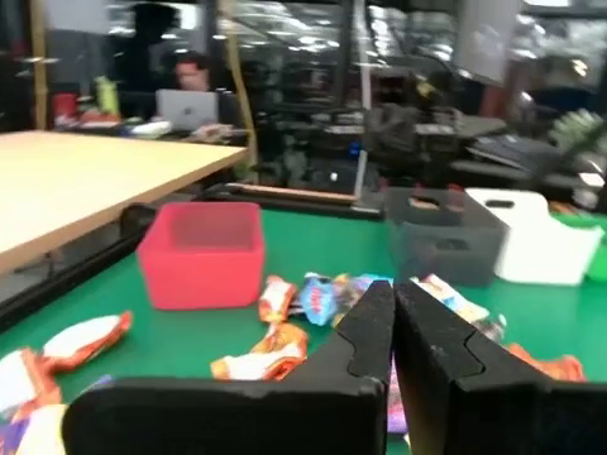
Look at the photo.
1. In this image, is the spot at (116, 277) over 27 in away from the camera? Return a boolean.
False
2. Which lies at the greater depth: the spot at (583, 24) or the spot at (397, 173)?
The spot at (583, 24)
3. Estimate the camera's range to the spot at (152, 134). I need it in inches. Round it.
About 82 in
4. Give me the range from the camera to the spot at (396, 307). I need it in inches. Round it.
About 3 in
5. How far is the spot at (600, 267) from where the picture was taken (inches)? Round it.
About 21 in
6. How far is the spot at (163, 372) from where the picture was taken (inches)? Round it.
About 14 in
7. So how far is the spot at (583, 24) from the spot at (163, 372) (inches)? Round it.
About 134 in
